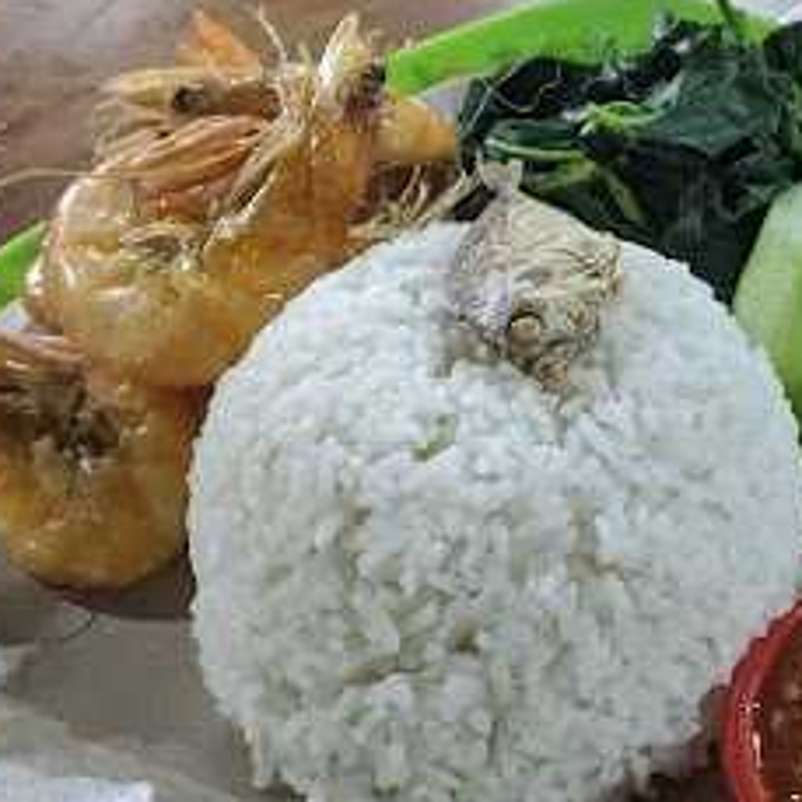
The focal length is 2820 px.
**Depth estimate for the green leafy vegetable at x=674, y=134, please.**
53.2 cm

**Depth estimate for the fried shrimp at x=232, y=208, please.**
48.7 cm

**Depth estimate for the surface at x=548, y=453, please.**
43.1 cm

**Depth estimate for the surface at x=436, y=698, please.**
42.5 cm

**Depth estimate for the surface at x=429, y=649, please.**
42.8 cm

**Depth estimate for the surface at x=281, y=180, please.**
48.9 cm

